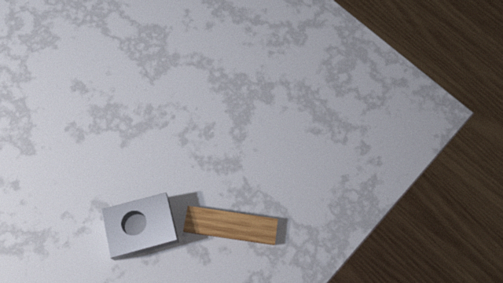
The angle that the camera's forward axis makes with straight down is 20 deg.
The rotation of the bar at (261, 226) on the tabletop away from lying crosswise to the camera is 8 deg.
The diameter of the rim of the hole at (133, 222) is 1 inch.
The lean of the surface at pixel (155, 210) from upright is 90 deg.
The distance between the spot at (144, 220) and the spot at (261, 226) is 5 inches.
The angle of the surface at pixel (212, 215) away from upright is 90 deg.
